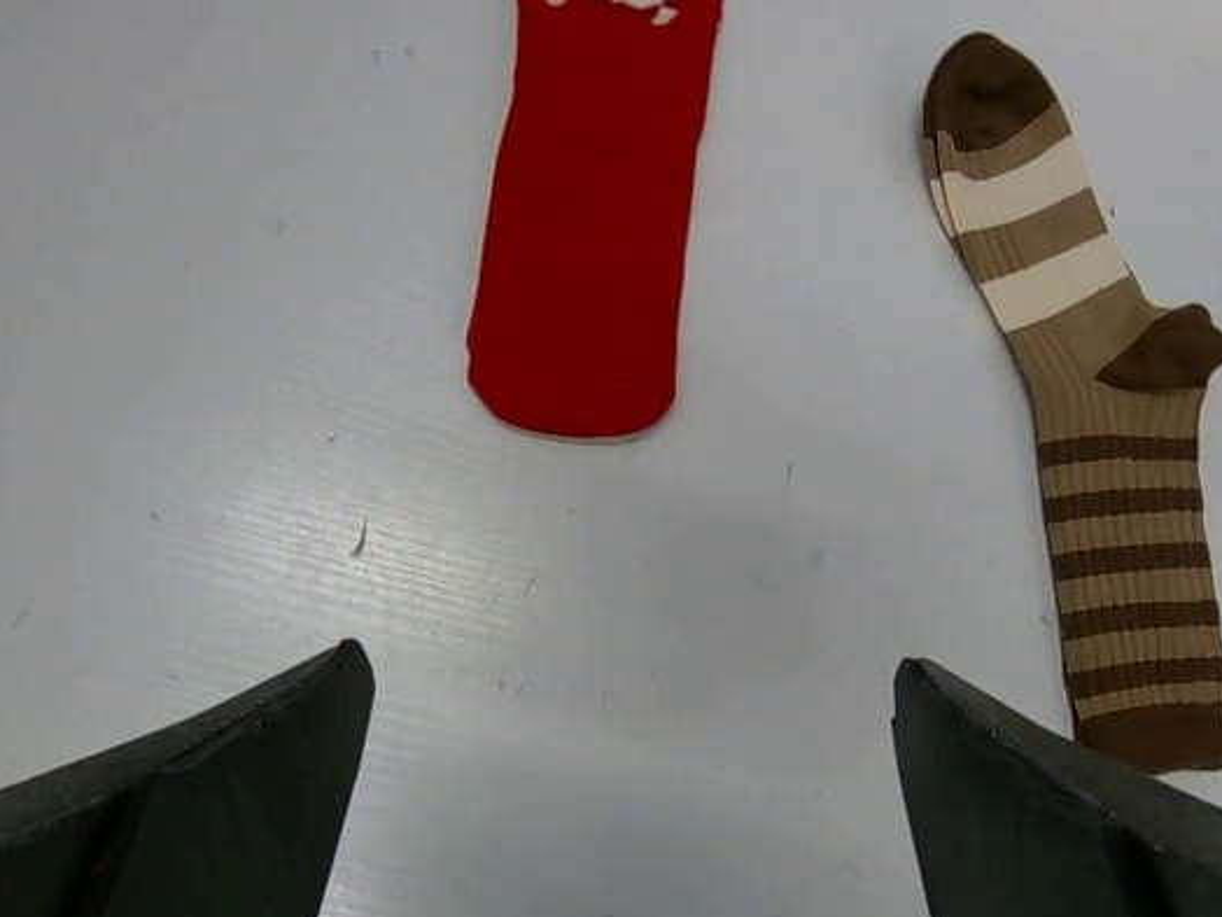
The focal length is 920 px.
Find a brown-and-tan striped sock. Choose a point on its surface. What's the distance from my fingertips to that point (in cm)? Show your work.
Where the fingertips would meet: at (629, 674), depth: about 14.9 cm
Brown-and-tan striped sock: at (1118, 367), depth: about 39.3 cm
Ahead = object depth - fingertip depth = 39.3 - 14.9 = 24.4 cm
Right of the fingertips: about 20.2 cm
Down from the fingertips: about -10.4 cm
Straight-line distance = sqrt(ahead^2 + right^2 + down^2) = sqrt(24.4^2 + 20.2^2 + (-10.4)^2) = 33.3 cm
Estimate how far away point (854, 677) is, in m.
0.362
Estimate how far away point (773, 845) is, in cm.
34.7
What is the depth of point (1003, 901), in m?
0.101
